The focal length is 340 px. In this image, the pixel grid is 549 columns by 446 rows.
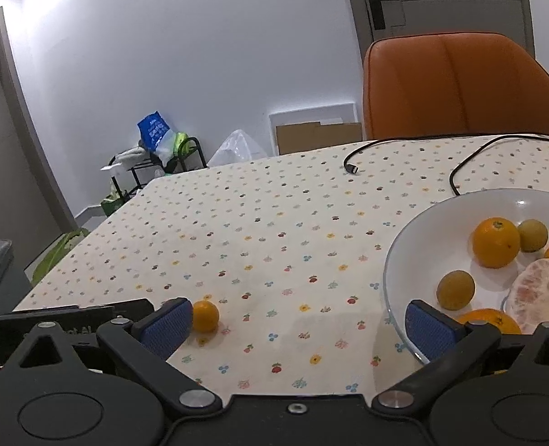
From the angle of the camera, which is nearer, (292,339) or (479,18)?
(292,339)

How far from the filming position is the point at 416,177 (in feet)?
1.237

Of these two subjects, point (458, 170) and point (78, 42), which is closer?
point (458, 170)

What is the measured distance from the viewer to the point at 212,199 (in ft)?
1.551

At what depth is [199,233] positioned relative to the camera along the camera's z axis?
39.4 centimetres

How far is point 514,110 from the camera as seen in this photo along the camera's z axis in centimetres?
53.8

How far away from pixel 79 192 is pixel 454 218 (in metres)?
2.937

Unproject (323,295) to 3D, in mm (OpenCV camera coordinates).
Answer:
(37, 56, 256)

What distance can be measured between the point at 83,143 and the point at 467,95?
2.519 meters

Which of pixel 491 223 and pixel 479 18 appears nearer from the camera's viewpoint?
pixel 491 223

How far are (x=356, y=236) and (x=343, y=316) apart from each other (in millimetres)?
100

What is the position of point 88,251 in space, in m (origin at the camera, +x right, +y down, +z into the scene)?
(-0.268, 0.041, 0.435)

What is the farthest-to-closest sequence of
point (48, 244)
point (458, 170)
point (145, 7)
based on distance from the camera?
point (48, 244) > point (145, 7) > point (458, 170)

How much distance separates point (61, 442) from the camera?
0.126 feet

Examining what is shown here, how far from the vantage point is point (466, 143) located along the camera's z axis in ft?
1.400

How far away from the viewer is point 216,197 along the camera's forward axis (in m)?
0.473

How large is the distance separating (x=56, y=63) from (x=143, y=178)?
116.8 cm

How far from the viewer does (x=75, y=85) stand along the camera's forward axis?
1.993m

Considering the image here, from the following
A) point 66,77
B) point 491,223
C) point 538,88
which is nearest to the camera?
point 491,223

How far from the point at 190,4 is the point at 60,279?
1701 mm

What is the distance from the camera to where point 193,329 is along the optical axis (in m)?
0.260

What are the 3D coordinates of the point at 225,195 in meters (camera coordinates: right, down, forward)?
(-0.069, -0.038, 0.470)

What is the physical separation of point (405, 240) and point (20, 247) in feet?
9.363
